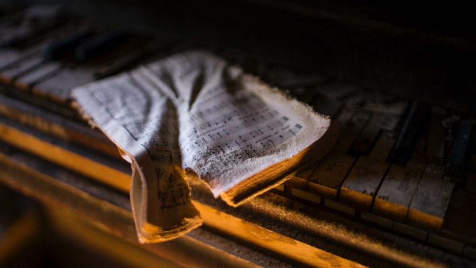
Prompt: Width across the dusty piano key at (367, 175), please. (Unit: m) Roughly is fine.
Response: 0.02

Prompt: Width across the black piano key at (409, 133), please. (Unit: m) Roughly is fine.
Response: 0.01

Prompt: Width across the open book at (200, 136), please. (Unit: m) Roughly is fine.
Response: 0.16

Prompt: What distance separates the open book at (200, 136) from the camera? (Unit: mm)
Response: 389

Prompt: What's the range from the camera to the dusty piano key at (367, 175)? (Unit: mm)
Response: 367

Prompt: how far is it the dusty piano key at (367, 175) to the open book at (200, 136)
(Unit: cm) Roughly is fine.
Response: 11

